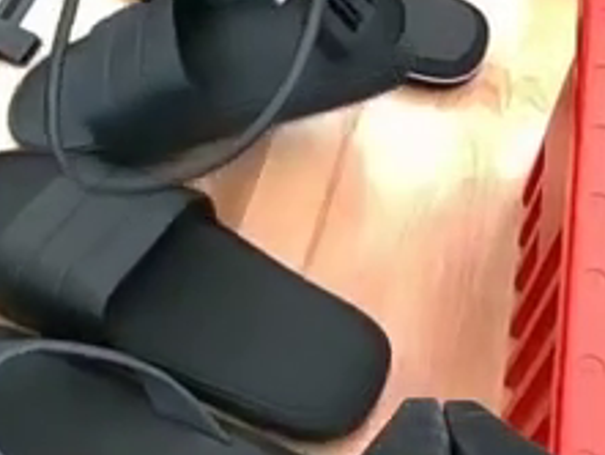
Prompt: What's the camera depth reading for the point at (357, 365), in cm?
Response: 45.6 centimeters

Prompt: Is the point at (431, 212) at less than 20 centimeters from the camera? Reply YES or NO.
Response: NO

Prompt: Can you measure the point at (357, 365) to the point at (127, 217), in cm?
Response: 13.9 centimeters

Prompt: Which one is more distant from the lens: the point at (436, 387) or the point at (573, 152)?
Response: the point at (436, 387)

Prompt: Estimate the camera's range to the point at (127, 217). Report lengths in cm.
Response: 45.5 centimeters

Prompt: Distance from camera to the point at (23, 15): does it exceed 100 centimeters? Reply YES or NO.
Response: NO

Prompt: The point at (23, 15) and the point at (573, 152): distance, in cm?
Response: 40.6 centimeters

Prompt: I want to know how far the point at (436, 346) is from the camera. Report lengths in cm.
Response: 49.5 centimeters

